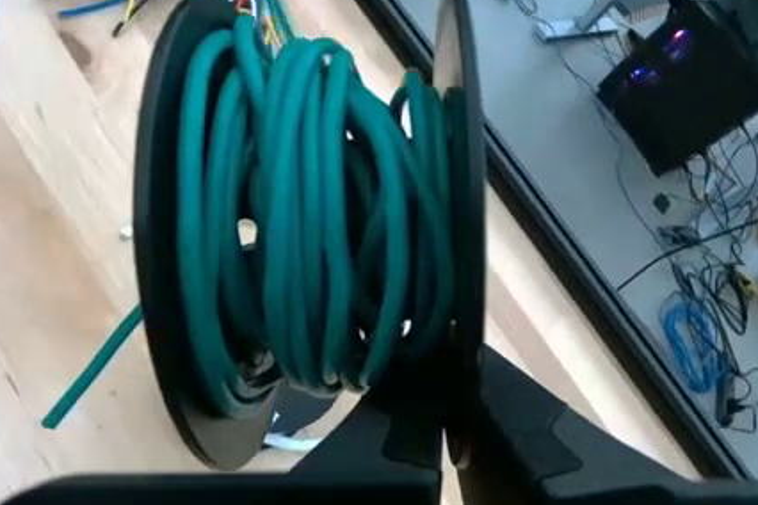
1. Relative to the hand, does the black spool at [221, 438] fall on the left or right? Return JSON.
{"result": "left"}
